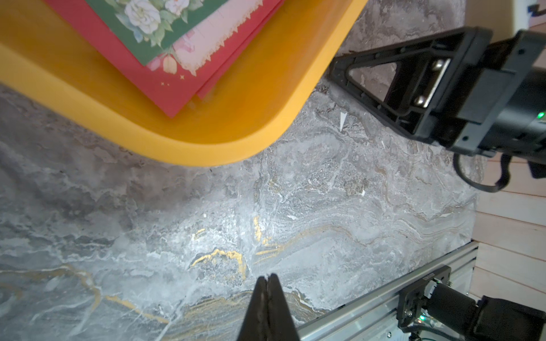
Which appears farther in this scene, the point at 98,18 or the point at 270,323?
the point at 98,18

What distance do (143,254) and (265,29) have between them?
0.566ft

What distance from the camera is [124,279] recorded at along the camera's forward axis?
0.12 metres

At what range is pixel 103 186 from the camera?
0.11 metres

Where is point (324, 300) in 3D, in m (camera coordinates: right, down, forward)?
(0.068, 0.141, 0.228)

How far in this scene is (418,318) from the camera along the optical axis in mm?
346

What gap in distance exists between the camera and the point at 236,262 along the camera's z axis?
162mm

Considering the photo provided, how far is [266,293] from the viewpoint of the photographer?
0.261 feet

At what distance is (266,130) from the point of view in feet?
0.27

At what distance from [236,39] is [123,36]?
0.06 m

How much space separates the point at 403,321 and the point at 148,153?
0.45 metres

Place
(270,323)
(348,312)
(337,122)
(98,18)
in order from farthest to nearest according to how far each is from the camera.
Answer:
(348,312), (337,122), (98,18), (270,323)

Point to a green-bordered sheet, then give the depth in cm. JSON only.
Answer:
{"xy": [153, 27], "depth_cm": 10.9}

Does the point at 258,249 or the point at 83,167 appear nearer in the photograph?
the point at 83,167

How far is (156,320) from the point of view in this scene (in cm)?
13.7

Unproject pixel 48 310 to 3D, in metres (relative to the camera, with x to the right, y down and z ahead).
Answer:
(-0.124, 0.072, 0.107)

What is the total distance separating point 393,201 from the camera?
0.27 metres

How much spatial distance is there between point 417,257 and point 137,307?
41.6 cm
